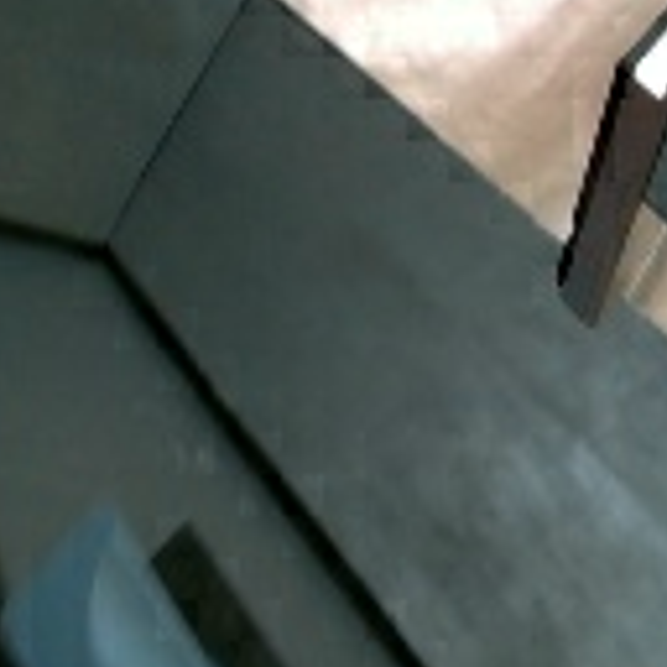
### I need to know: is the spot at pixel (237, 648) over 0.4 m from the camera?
No

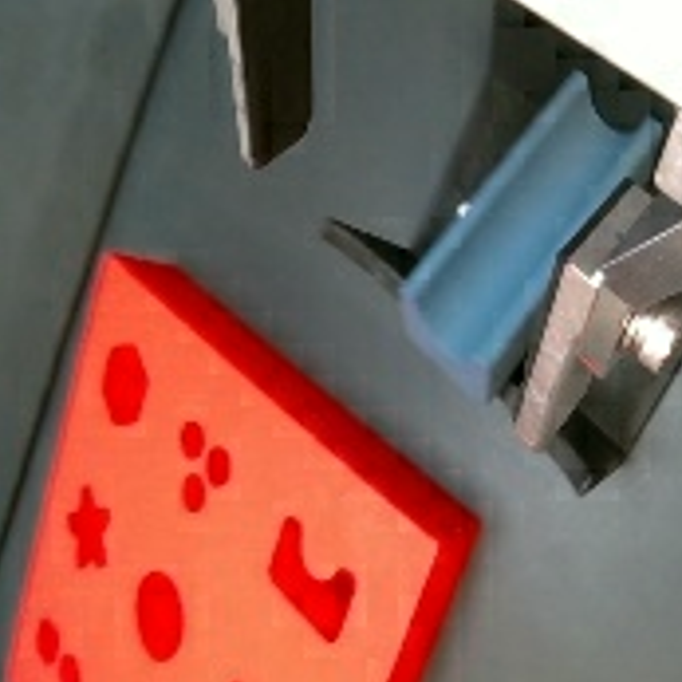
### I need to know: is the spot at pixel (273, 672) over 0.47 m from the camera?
No

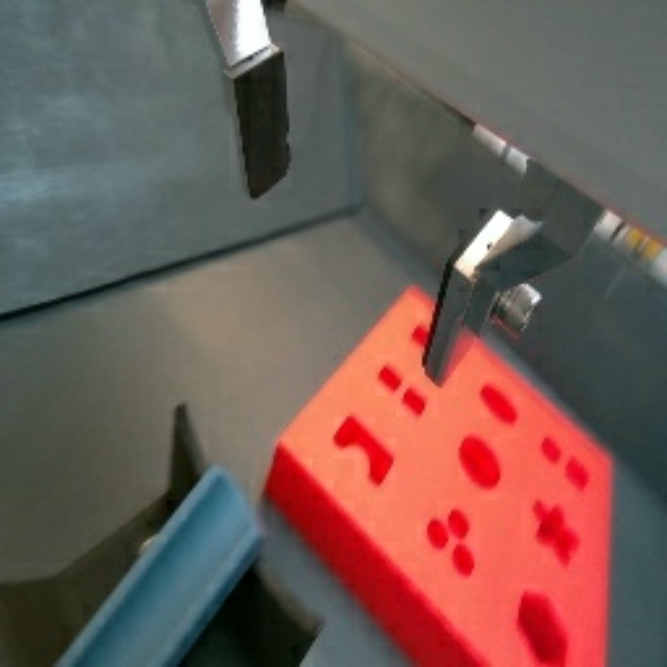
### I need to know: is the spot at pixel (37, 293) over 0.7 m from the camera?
No

